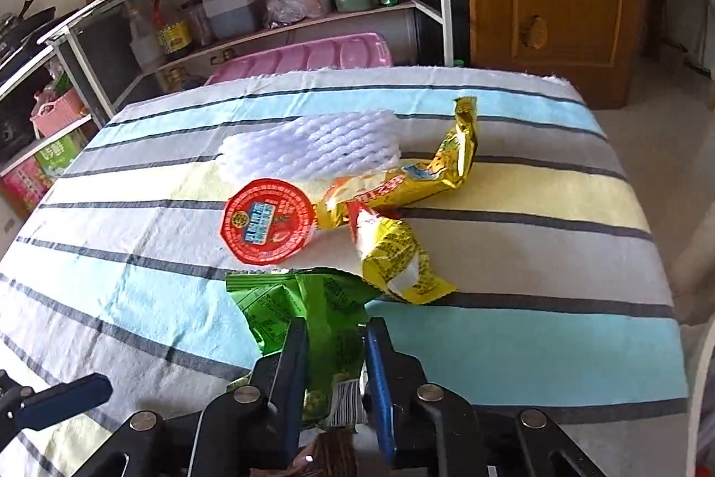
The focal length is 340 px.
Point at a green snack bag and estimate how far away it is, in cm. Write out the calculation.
Location: (331, 298)
Edges: (262, 353), (376, 288)
Apparent span = √((376 − 262)² + (353 − 288)²) = 131 px
True span ≈ 5.0 cm
Distance = focal length × true span / apparent span = 340 × 5.0 / 131 = 13.0 cm
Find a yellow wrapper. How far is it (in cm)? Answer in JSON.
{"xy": [396, 263], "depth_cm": 13.8}
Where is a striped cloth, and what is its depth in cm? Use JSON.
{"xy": [559, 318], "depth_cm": 12.8}
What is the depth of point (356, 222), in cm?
16.4
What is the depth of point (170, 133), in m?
0.313
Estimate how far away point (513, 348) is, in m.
0.126
